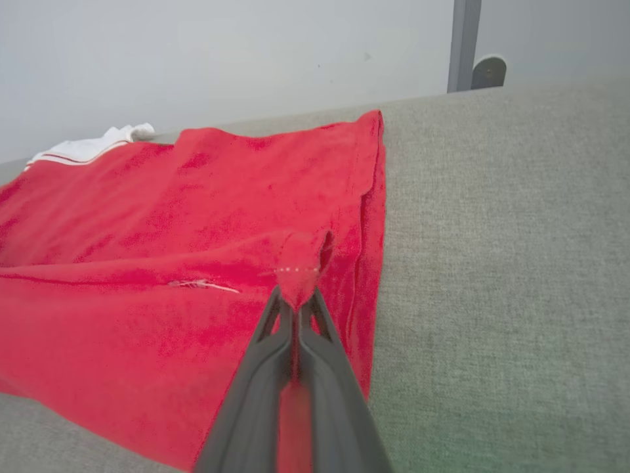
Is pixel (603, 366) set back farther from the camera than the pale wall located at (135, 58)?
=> No.
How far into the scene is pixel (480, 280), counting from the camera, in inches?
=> ~6.6in.
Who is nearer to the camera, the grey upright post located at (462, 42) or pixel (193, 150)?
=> Pixel (193, 150).
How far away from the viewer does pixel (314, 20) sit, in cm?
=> ~39.5cm.
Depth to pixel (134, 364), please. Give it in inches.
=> ~6.2in.
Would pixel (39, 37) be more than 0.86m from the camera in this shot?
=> No.
